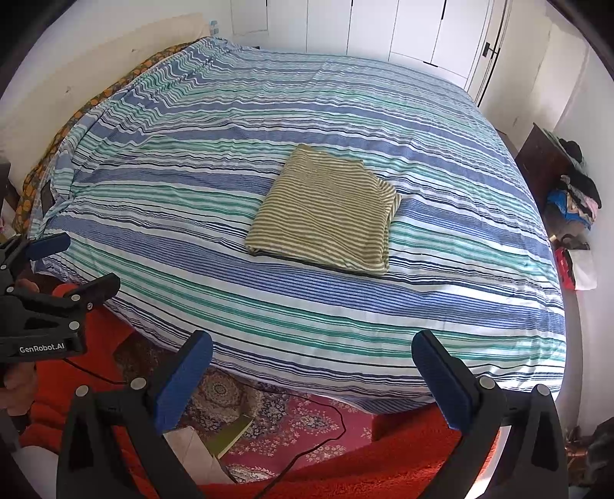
Query: Depth estimate for the patterned red rug at (288,422), please. (Unit: centimetres) Roughly is fine. Not visible? Then just say "absent".
Result: 65 cm
